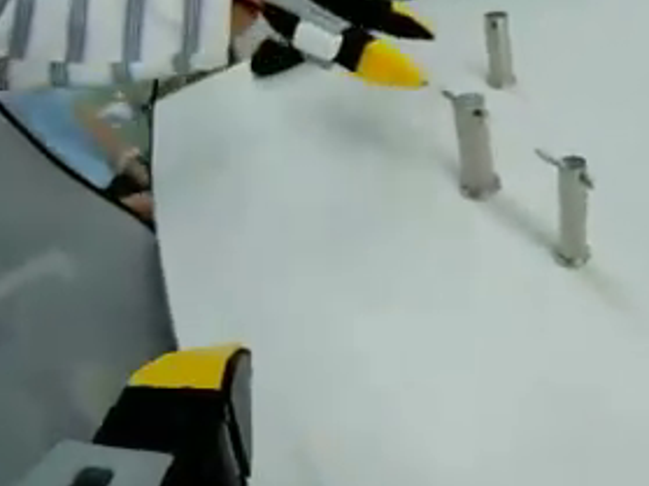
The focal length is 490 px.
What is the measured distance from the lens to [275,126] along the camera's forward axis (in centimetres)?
45.0

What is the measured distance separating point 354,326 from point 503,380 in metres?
0.083

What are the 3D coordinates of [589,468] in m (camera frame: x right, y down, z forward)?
(0.093, 0.096, 0.161)

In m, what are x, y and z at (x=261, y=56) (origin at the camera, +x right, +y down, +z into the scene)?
(-0.083, -0.210, 0.551)

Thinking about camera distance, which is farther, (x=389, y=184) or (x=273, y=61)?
(x=273, y=61)

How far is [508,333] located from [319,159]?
0.706 ft

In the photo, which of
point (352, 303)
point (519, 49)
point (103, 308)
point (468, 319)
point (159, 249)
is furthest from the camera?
point (519, 49)

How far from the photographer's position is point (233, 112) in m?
0.499

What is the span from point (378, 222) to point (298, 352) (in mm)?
101

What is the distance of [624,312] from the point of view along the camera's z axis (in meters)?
0.202

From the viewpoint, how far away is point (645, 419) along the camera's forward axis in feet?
0.537

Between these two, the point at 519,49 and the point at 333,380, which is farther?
the point at 519,49

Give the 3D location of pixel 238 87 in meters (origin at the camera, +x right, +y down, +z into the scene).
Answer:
(-0.107, -0.172, 0.552)

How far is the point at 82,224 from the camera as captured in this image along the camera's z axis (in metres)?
0.326

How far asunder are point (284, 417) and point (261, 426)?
0.52 inches

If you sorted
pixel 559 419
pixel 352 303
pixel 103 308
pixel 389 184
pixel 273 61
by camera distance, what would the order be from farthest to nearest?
pixel 273 61 > pixel 389 184 > pixel 103 308 > pixel 352 303 > pixel 559 419

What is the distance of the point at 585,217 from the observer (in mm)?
212

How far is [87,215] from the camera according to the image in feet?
1.099

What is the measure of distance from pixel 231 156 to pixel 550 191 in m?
0.274

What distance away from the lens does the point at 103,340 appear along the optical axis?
10.75 inches

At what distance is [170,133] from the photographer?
1.671ft

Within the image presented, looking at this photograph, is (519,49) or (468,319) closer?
(468,319)

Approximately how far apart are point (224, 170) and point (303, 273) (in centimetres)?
15.9
